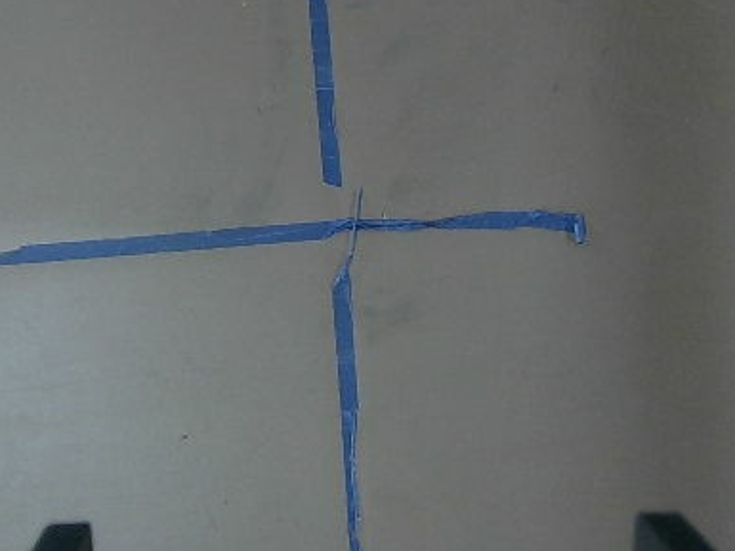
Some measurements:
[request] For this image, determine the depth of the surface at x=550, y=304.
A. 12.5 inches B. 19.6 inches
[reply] B
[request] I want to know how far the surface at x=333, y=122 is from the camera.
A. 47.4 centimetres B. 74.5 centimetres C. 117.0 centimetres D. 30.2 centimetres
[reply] A
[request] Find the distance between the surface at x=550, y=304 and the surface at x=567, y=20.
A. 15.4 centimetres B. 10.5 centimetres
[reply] A
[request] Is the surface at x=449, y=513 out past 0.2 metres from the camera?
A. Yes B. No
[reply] A
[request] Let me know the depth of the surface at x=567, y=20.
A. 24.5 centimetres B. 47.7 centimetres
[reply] B
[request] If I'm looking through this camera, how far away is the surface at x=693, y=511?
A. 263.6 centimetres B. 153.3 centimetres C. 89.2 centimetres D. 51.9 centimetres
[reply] D
